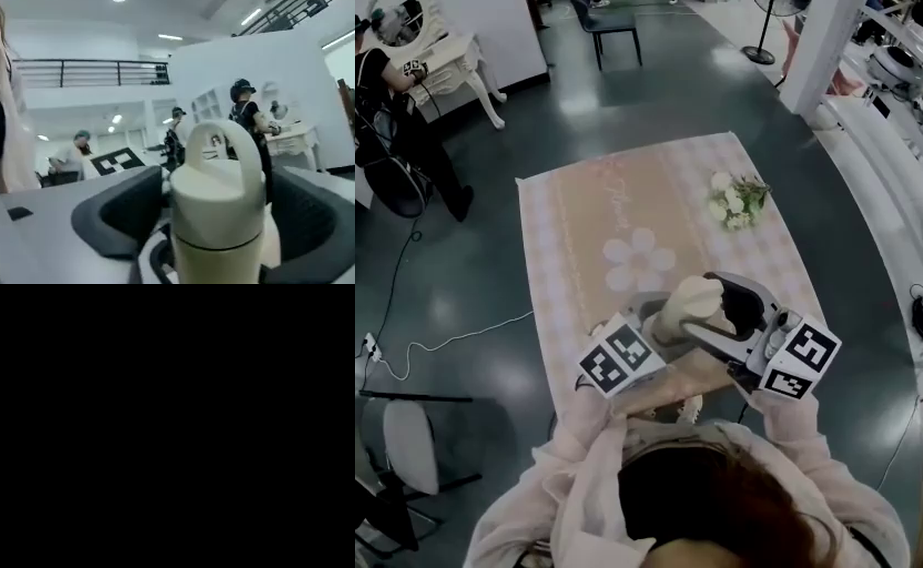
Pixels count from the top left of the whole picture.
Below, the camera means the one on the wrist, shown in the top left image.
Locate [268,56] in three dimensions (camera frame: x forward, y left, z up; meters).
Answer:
(2.082, -1.419, 1.301)

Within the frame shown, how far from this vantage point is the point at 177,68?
14.467 ft

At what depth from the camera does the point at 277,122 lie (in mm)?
2222

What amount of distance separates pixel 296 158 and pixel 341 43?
357.8 cm

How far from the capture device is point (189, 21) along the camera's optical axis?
19.505 ft

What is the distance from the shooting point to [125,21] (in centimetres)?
542.1

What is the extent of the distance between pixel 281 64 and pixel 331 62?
2766 mm

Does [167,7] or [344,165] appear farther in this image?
[167,7]

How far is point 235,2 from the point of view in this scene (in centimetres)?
487.7

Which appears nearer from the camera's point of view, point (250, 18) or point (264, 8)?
point (264, 8)

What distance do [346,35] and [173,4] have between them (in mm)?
6000

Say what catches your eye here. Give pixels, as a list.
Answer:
- lid (217, 180)

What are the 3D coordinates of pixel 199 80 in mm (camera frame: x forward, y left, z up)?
(3703, -489, 1443)

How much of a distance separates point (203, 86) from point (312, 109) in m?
2.415

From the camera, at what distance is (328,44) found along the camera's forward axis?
2596 millimetres

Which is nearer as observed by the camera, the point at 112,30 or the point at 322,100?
the point at 322,100

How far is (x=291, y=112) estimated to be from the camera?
2012mm

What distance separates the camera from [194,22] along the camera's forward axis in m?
6.054
